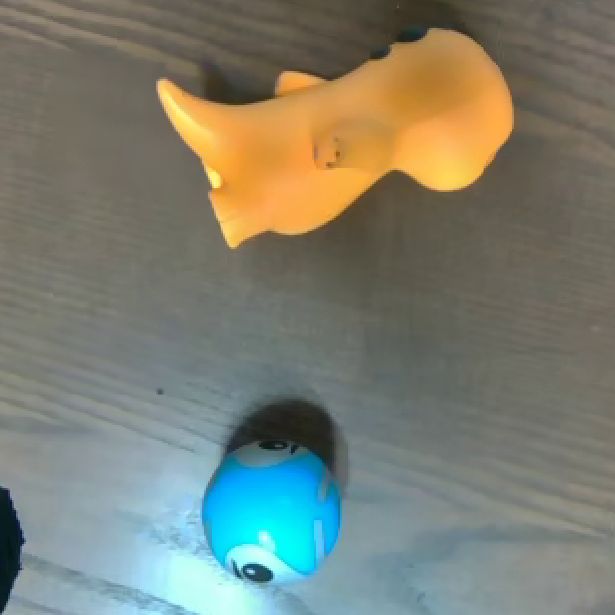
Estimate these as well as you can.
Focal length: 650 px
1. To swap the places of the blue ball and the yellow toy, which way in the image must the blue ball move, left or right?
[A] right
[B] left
[A] right
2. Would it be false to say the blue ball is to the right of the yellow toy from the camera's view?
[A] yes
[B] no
[A] yes
